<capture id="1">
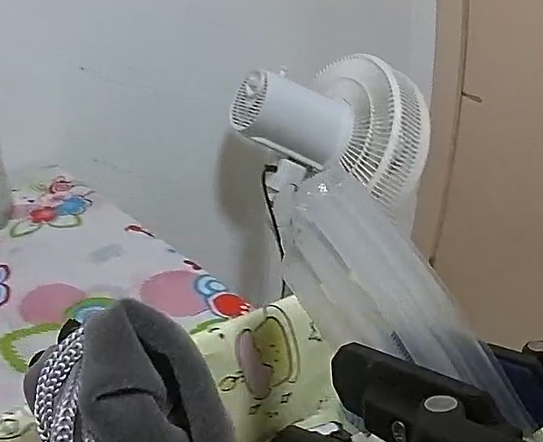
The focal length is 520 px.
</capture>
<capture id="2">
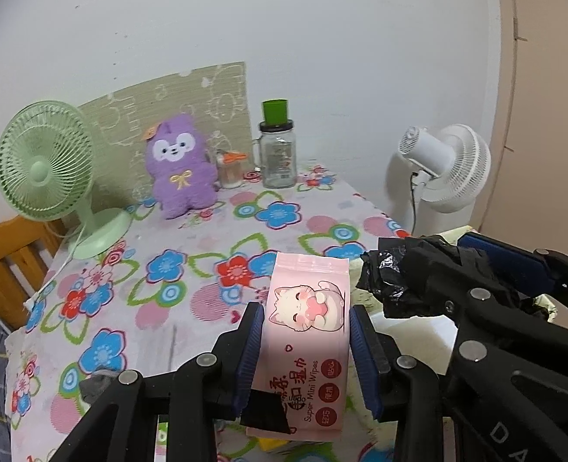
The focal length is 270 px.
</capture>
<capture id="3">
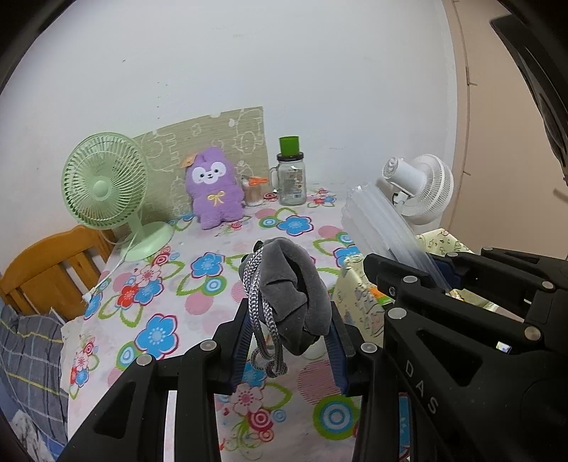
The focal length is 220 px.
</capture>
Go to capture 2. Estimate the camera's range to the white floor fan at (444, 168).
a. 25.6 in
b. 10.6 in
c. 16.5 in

a

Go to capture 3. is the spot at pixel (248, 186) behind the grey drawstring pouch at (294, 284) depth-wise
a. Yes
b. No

a

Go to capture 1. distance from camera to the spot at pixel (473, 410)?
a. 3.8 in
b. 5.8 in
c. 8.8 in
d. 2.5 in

a

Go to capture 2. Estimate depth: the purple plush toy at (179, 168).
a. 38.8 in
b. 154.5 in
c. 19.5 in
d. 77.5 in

c

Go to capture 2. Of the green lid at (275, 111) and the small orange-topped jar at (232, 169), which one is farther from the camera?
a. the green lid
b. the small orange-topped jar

b

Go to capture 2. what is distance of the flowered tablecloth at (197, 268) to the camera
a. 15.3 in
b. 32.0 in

a

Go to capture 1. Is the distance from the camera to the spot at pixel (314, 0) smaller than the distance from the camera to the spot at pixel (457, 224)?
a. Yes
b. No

a

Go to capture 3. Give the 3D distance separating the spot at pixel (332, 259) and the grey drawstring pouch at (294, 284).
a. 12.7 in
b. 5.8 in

a

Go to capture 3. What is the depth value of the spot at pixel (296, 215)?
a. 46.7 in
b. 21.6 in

b

